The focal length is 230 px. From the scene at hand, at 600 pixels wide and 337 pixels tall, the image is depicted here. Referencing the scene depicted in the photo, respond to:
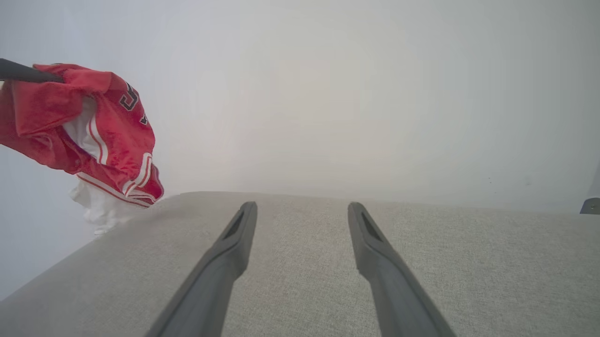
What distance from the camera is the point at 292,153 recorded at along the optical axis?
61.3cm

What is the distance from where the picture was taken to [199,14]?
543 millimetres

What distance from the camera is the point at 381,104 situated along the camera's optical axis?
0.484 meters

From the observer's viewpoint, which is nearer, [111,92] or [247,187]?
[111,92]

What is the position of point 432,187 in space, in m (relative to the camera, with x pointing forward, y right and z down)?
(0.517, 0.297, 0.044)

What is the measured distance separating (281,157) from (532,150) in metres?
0.528

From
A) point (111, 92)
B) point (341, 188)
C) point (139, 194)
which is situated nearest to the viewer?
point (111, 92)

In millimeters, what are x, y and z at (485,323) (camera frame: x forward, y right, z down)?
(185, 155, 129)

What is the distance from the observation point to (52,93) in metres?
0.273

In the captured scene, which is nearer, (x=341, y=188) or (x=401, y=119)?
(x=401, y=119)

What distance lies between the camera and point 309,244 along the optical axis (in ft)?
1.028

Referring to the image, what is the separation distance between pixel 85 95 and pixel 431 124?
1.893 feet

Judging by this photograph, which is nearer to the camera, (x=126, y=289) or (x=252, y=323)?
(x=252, y=323)

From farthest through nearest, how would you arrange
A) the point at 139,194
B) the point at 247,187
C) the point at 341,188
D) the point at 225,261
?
the point at 247,187 → the point at 341,188 → the point at 139,194 → the point at 225,261

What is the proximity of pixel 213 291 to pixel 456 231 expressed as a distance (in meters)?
0.318

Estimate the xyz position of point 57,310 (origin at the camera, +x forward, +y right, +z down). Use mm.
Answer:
(301, -336, 199)

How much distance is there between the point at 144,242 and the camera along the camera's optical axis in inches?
16.16

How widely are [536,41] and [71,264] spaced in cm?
88.1

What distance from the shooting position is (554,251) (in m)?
0.237

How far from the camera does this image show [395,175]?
0.536 metres

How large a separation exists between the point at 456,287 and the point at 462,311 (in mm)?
25

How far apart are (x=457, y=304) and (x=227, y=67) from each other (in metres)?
0.617

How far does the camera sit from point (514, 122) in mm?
411
